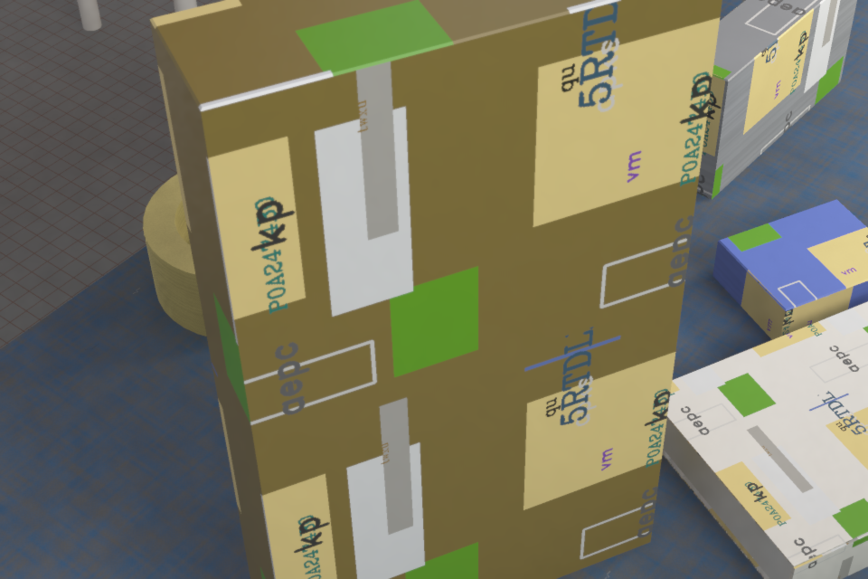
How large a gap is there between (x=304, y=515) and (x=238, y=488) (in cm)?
5.8

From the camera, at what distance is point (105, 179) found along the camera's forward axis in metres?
1.909

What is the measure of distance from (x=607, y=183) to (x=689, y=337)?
0.981 ft

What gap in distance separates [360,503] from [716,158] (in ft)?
1.283

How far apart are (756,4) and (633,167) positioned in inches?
16.19

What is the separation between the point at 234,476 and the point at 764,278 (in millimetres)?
338

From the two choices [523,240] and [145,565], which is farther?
[145,565]

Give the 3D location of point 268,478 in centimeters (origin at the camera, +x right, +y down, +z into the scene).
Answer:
(-6.4, 7.4, 56.1)

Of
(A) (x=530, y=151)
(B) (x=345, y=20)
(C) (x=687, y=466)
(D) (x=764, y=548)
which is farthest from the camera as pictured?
(C) (x=687, y=466)

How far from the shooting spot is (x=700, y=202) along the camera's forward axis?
0.904 meters

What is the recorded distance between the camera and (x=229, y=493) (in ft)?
2.426

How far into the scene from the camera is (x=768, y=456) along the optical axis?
711 mm

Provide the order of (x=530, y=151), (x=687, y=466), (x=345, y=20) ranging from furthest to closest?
(x=687, y=466), (x=530, y=151), (x=345, y=20)

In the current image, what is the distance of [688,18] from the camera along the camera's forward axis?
0.500 metres

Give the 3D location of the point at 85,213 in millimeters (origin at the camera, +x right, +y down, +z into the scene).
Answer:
(-451, -98, 1857)

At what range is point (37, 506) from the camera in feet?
2.415

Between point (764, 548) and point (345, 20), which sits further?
point (764, 548)

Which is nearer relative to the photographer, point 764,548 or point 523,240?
point 523,240

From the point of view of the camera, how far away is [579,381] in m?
0.604

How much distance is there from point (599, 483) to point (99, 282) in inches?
13.96

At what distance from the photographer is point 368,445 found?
57.4 cm

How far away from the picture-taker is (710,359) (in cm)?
80.2

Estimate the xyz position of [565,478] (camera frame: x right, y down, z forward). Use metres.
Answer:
(0.059, 0.085, 0.645)
